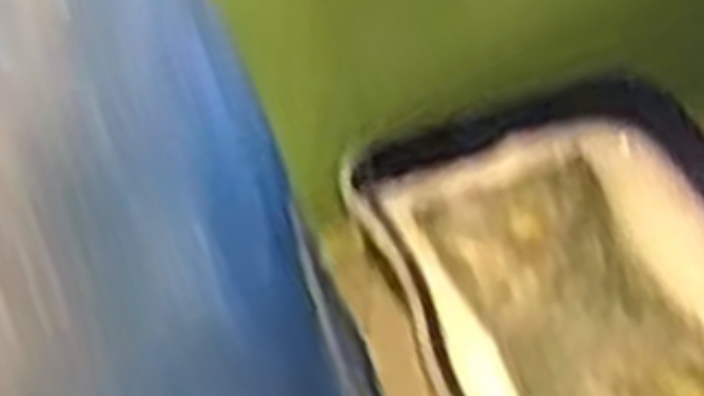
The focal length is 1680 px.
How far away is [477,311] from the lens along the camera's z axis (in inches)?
28.12

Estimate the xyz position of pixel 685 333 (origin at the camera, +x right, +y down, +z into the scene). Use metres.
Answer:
(0.139, 0.056, 0.706)

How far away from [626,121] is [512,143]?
0.175 ft

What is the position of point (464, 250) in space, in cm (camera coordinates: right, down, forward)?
(4.9, 2.3, 73.7)

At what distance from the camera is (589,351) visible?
704 millimetres

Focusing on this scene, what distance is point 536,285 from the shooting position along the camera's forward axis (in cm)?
73.1

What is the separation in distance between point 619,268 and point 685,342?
51 mm

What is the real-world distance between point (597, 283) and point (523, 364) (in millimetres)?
59

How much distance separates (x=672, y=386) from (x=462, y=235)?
0.372ft

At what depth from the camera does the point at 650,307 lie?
0.717 meters

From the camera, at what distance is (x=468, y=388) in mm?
695

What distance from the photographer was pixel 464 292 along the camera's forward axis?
0.721 meters

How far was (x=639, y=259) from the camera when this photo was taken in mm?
741

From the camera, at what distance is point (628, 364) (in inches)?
27.42

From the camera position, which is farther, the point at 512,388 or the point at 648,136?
the point at 648,136

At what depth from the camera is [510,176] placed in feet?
2.523

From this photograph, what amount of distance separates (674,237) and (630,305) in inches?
1.70

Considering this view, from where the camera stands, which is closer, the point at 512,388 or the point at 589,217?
the point at 512,388

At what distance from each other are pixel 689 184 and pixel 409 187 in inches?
4.90

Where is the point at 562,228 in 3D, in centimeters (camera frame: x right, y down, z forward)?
(9.4, 1.4, 75.3)
